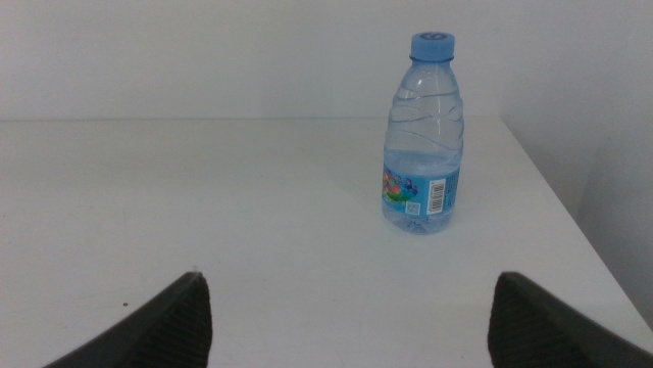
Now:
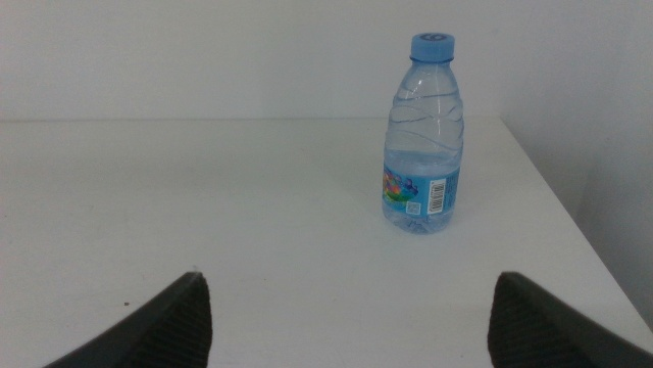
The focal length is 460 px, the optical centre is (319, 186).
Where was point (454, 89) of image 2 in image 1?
[454, 89]
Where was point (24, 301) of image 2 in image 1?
[23, 301]
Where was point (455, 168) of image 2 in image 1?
[455, 168]
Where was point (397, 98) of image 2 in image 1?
[397, 98]
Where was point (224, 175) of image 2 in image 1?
[224, 175]
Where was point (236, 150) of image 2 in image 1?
[235, 150]
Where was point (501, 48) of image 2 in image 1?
[501, 47]
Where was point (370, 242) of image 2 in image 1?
[370, 242]
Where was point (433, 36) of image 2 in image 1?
[433, 35]
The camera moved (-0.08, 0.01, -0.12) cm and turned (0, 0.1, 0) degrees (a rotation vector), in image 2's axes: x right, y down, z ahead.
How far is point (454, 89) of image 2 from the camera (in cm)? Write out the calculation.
Match in image 1: (454, 89)
Lens distortion: small
With the camera's turn undone = (454, 89) rotated by (0, -0.1, 0) degrees = (453, 89)
Shift in x = 453 − 454 = -1 px, too small to triangulate
Estimated depth ≈ 35.3 cm
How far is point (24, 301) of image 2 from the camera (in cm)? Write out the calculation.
Match in image 1: (23, 301)
Lens distortion: small
With the camera's turn undone = (23, 301) rotated by (0, -0.1, 0) degrees = (22, 301)
Shift in x = 22 − 24 = -2 px, too small to triangulate
Estimated depth ≈ 34.4 cm
